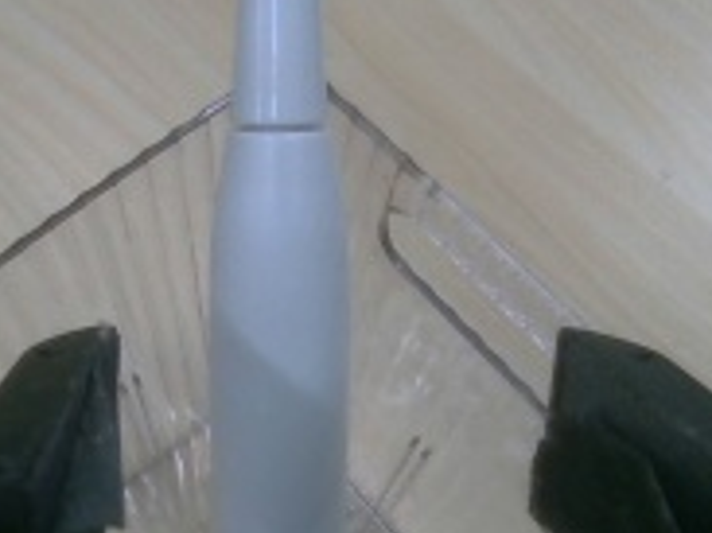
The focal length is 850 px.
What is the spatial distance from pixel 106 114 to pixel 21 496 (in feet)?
0.742

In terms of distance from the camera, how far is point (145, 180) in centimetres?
13.9

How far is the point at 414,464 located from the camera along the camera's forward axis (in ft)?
0.685

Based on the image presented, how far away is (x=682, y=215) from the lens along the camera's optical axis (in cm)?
28.0

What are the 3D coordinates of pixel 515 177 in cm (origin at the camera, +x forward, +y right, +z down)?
(28.0, 4.9, -2.8)

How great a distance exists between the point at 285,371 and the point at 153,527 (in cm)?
11.4

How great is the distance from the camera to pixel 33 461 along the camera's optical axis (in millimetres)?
67

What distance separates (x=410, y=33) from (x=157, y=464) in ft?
0.572

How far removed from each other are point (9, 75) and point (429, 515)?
19.4cm

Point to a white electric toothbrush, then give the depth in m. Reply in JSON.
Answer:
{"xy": [278, 348], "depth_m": 0.118}

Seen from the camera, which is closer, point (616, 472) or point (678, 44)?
point (616, 472)

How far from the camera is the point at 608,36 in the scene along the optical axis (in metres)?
0.315

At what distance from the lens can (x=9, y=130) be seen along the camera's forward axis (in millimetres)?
265

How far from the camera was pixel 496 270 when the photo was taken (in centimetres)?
26.1

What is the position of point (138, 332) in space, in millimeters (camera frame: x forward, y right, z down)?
(167, -44, 13)

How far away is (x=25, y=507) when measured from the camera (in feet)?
0.210

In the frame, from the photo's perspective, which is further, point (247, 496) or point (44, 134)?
point (44, 134)

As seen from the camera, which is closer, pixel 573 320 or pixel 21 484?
pixel 21 484
